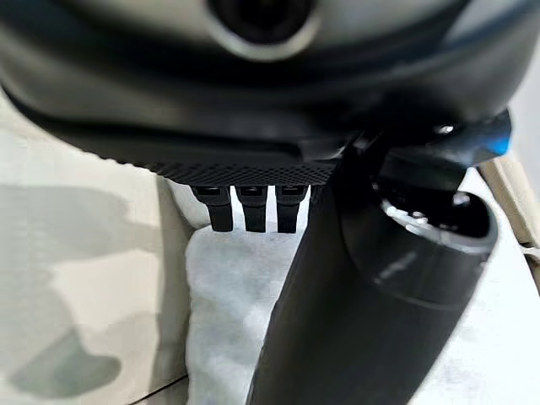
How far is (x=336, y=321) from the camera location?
0.07 metres

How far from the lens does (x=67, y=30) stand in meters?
0.04

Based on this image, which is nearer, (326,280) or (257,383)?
(326,280)

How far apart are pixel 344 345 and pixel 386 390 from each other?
0.02 metres

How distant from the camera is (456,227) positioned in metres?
0.06

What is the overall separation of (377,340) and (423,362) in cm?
1.5

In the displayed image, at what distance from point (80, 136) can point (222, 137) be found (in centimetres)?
3.4

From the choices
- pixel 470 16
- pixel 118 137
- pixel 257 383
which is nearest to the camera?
pixel 470 16

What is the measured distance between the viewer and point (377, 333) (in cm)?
6.5

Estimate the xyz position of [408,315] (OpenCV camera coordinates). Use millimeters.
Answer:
(30, 24, 61)

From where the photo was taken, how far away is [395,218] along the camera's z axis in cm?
5.6

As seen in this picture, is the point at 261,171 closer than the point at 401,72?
No

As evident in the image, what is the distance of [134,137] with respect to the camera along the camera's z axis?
0.199ft

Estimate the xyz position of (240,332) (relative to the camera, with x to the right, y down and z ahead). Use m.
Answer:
(-0.034, 0.096, 0.204)

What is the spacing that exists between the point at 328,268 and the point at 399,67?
0.157 ft

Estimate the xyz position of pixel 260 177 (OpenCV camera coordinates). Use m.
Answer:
(-0.007, -0.012, 0.086)

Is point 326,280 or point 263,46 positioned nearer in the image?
point 263,46

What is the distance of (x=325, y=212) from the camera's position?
0.07 m

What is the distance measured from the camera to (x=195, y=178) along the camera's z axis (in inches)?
3.47

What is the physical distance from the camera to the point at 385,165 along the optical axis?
0.06 metres

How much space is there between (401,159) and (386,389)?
6.2 centimetres

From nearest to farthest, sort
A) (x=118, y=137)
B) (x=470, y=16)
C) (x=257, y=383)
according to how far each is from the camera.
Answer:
(x=470, y=16), (x=118, y=137), (x=257, y=383)

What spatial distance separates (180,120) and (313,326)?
6.4 cm
